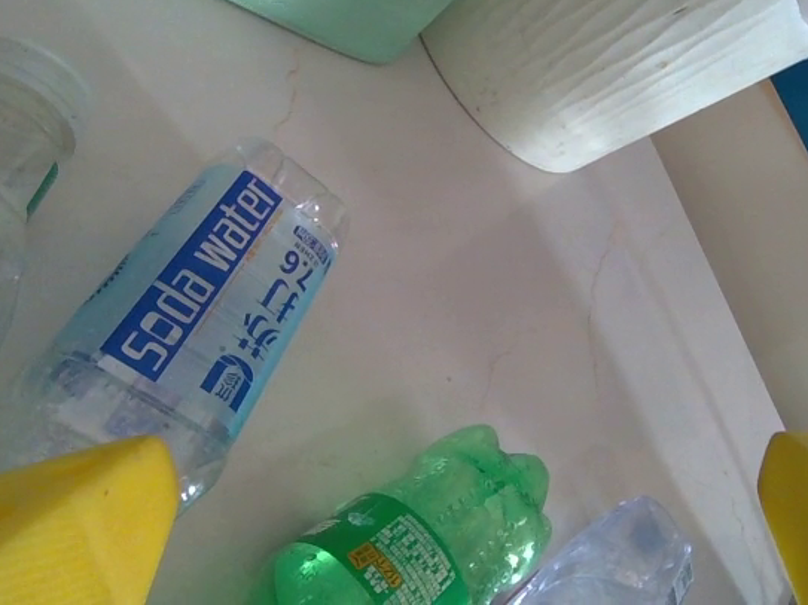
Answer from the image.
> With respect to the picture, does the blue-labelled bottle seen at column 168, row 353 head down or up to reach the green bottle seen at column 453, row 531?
down
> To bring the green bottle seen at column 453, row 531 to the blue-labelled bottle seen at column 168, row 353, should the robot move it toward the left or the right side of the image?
left
